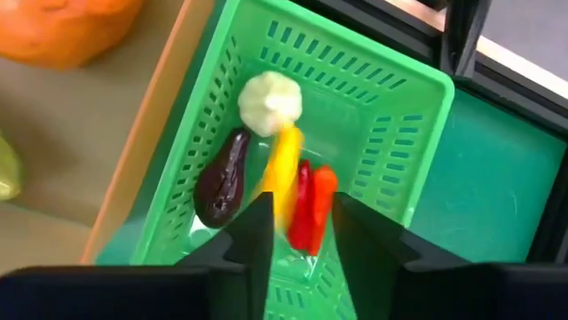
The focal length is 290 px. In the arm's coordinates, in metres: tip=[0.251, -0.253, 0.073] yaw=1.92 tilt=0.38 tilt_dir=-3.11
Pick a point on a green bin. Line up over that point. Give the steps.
Green bin: pixel (377, 97)
Going straight down, the gripper lands at: (284, 187)
Error right in the image ~ 0.053 m
Error up in the image ~ 0.054 m
Image right, in the arm's axes = (cos(yaw), sin(yaw)) = (cos(1.92), sin(1.92)) = (-0.342, 0.940)
Image up, in the arm's axes = (-sin(yaw), cos(yaw)) = (-0.940, -0.342)
Move = error right * image right + error up * image up = 0.053 * (-0.342, 0.940) + 0.054 * (-0.940, -0.342) = (-0.069, 0.031) m
Goal = tip + move = (0.251, -0.253) + (-0.069, 0.031) = (0.182, -0.222) m
Distance to move = sqrt((-0.069)**2 + 0.031**2) = 0.076 m
Lined up already (within 0.02 m)? 0.076 >= 0.02, so no
